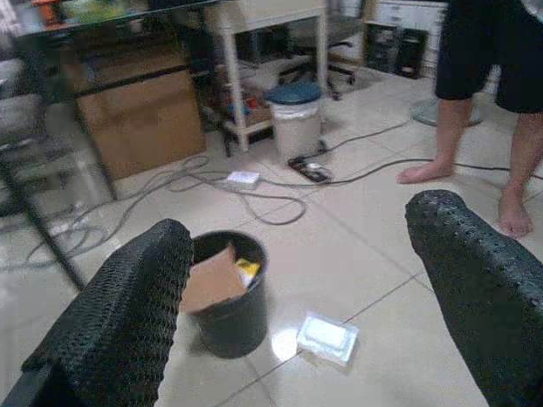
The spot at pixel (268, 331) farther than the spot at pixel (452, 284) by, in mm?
936 millimetres
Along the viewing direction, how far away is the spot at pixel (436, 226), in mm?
87 millimetres
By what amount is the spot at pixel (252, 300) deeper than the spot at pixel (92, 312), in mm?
788 millimetres
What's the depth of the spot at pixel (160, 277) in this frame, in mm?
79 millimetres
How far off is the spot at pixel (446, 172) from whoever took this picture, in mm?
1480 millimetres
